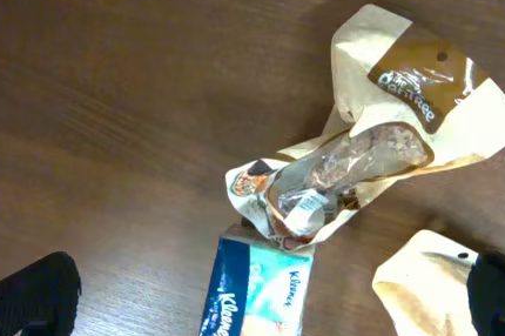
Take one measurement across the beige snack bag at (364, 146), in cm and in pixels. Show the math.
Real size ≈ 19.9 cm
Endpoints: (272, 239), (460, 52)
Apparent size = √((460 - 272)² + (239 - 52)²) = 265 px
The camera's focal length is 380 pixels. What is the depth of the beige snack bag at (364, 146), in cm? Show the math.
Depth = focal length · real size / apparent size = 380 · 19.9 / 265 = 28.5 cm
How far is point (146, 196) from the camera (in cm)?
36.0
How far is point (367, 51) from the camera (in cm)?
29.0
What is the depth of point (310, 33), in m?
0.338
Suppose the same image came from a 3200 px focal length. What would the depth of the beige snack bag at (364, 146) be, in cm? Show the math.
Depth = focal length · real size / apparent size = 3200 · 19.9 / 265 = 240.3 cm
